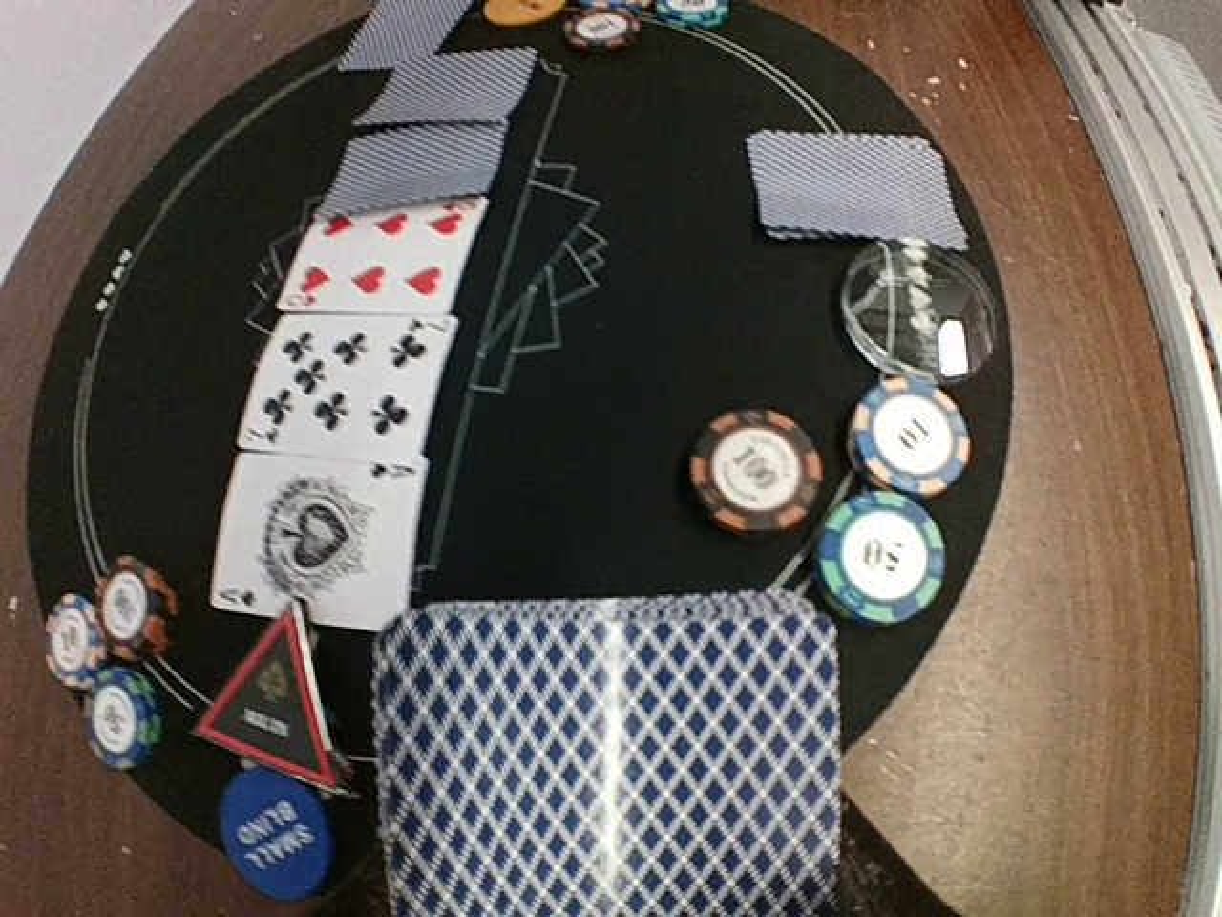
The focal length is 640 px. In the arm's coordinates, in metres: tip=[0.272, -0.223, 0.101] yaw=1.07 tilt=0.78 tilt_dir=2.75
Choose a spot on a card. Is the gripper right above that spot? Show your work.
Card: at (316, 530)
Where the gripper would land: (634, 810)
Gap right in the picture ≈ -0.123 m
Gap up in the picture ≈ 0.071 m
Picture right, in the arm's axes = (cos(yaw), sin(yaw)) = (cos(1.07), sin(1.07)) = (0.480, 0.877)
Picture up, in the arm's axes = (-sin(yaw), cos(yaw)) = (-0.877, 0.480)
Move = gap right × picture right + gap up × picture up = -0.123 × (0.480, 0.877) + 0.071 × (-0.877, 0.480) = (-0.121, -0.074) m
Goal = tip + move = (0.272, -0.223) + (-0.121, -0.074) = (0.151, -0.297) m
Distance to move = √((-0.121)² + (-0.074)²) = 0.142 m
Lined up (within 0.02 m)? 0.142 ≥ 0.02, so no
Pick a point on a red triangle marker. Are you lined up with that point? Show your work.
Red triangle marker: at (264, 717)
Where the gripper would land: (634, 810)
Gap right in the picture ≈ -0.132 m
Gap up in the picture ≈ 0.003 m
Picture right, in the arm's axes = (cos(yaw), sin(yaw)) = (cos(1.07), sin(1.07)) = (0.480, 0.877)
Picture up, in the arm's axes = (-sin(yaw), cos(yaw)) = (-0.877, 0.480)
Move = gap right × picture right + gap up × picture up = -0.132 × (0.480, 0.877) + 0.003 × (-0.877, 0.480) = (-0.066, -0.114) m
Goal = tip + move = (0.272, -0.223) + (-0.066, -0.114) = (0.206, -0.337) m
Distance to move = √((-0.066)² + (-0.114)²) = 0.132 m
Lined up (within 0.02 m)? 0.132 ≥ 0.02, so no
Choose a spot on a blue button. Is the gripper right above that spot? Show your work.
Blue button: at (277, 839)
Where the gripper would land: (634, 810)
Gap right in the picture ≈ -0.130 m
Gap up in the picture ≈ -0.040 m
Picture right, in the arm's axes = (cos(yaw), sin(yaw)) = (cos(1.07), sin(1.07)) = (0.480, 0.877)
Picture up, in the arm's axes = (-sin(yaw), cos(yaw)) = (-0.877, 0.480)
Move = gap right × picture right + gap up × picture up = -0.130 × (0.480, 0.877) + (-0.040) × (-0.877, 0.480) = (-0.027, -0.133) m
Goal = tip + move = (0.272, -0.223) + (-0.027, -0.133) = (0.245, -0.356) m
Distance to move = √((-0.027)² + (-0.133)²) = 0.136 m
Lined up (within 0.02 m)? 0.136 ≥ 0.02, so no
